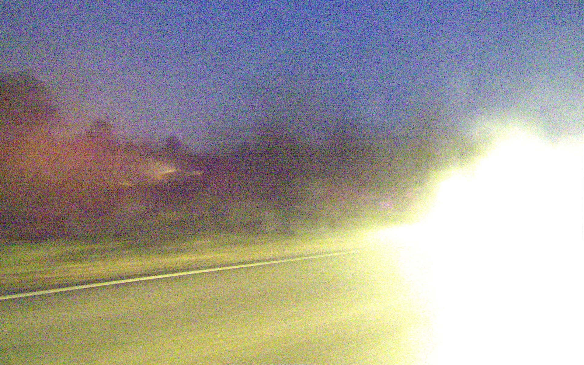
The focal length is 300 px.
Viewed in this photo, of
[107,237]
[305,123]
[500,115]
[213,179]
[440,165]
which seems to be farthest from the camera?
[500,115]

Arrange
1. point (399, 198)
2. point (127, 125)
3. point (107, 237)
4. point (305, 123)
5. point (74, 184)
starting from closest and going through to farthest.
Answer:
point (107, 237), point (74, 184), point (127, 125), point (305, 123), point (399, 198)

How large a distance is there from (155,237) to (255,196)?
366cm

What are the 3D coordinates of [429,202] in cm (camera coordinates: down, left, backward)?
(81, -656, -1453)

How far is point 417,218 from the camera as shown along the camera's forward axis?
12.3m

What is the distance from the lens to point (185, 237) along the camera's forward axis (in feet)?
24.9

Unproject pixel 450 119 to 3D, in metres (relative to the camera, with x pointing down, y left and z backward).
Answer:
(-3.24, -7.98, -15.35)

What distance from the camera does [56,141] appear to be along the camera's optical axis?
272 inches

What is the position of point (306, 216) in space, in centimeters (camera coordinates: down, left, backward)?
(104, -42, -1026)

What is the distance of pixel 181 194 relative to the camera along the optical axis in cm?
855

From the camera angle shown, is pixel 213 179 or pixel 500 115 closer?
pixel 213 179

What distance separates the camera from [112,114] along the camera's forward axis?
800 cm

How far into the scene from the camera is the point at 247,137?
993cm

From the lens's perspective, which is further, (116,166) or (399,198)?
(399,198)

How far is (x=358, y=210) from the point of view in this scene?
11.6m

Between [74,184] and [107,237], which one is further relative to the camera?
[74,184]

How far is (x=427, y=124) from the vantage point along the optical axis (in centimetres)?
1514

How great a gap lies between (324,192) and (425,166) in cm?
644

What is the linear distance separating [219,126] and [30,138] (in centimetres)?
485

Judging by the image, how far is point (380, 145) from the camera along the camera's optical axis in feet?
42.6

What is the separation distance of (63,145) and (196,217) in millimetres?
3714

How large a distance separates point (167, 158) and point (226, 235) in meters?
2.73

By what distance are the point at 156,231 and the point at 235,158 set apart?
3.53 metres
